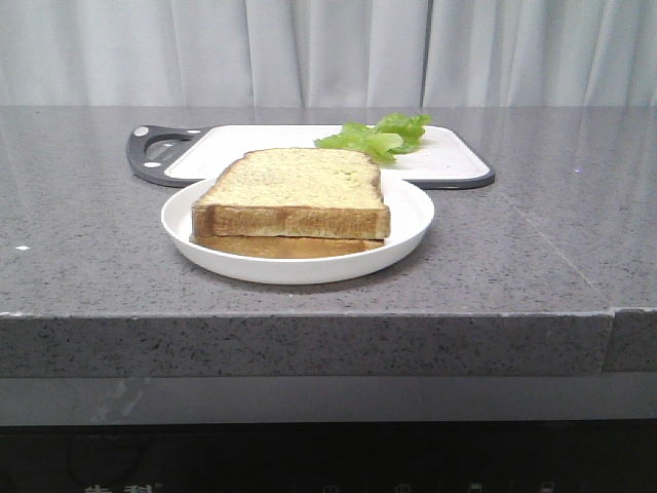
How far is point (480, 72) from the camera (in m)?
0.844
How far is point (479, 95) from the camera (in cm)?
85.3
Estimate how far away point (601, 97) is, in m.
0.842
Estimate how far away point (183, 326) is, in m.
0.261
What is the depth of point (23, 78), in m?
0.833
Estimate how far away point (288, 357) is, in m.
0.270
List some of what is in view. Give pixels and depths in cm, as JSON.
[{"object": "green lettuce leaf", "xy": [401, 133], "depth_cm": 53.7}, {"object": "white pleated curtain", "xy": [53, 52], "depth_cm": 81.9}, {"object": "white round plate", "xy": [411, 212], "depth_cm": 37.2}]
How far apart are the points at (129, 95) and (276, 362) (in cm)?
73.3
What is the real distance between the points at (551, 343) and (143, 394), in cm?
23.5
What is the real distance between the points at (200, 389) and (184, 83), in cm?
65.7
